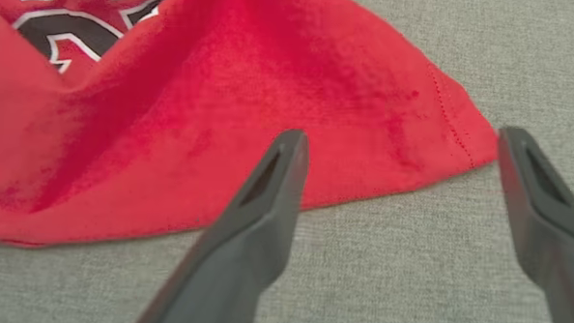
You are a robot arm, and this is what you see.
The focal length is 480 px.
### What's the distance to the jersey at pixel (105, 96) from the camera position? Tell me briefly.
About 8.0 inches from the camera.

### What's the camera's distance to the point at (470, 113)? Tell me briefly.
8.1 inches from the camera.

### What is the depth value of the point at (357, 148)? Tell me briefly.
Roughly 8.2 inches from the viewpoint.

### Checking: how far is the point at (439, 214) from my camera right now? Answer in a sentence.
I'd estimate 7.9 inches.

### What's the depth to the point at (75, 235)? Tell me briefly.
Somewhere near 7.8 inches.

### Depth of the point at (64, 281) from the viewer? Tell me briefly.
Around 7.9 inches.

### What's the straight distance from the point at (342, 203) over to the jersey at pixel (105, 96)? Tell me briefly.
roughly 4.1 inches

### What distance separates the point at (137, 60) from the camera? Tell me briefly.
Maybe 8.1 inches.

